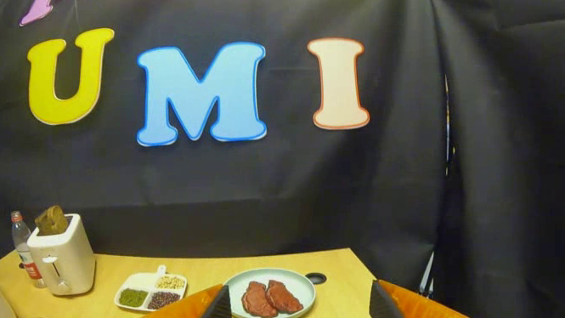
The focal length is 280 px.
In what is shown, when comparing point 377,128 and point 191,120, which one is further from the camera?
point 377,128

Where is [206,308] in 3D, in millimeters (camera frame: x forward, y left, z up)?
(104, 36, -77)

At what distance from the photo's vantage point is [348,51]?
0.764m

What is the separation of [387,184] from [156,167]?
683 mm

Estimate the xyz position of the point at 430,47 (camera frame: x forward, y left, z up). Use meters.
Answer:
(0.731, -0.480, 0.430)

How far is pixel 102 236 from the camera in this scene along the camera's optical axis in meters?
0.672

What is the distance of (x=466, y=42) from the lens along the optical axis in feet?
2.063

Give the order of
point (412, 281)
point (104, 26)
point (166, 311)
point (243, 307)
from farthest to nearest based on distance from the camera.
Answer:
1. point (412, 281)
2. point (104, 26)
3. point (243, 307)
4. point (166, 311)

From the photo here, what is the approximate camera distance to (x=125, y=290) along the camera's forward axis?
0.490 meters

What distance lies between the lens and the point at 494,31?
0.509 m

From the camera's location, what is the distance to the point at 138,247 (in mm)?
697

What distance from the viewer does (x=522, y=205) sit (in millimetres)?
476

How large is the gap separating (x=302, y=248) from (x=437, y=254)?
0.462 meters

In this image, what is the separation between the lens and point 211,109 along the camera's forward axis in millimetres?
724

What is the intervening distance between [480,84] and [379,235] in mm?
619

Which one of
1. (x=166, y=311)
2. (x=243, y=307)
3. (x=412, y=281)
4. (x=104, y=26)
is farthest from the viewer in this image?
(x=412, y=281)

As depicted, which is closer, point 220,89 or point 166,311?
point 166,311

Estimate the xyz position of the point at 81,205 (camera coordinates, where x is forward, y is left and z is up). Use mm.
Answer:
(654, 620, -149)

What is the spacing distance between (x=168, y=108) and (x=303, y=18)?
512mm

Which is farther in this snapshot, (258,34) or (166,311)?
(258,34)

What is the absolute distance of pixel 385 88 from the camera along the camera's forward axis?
0.780 meters

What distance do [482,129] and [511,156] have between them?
12.1 cm

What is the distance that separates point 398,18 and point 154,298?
3.851ft
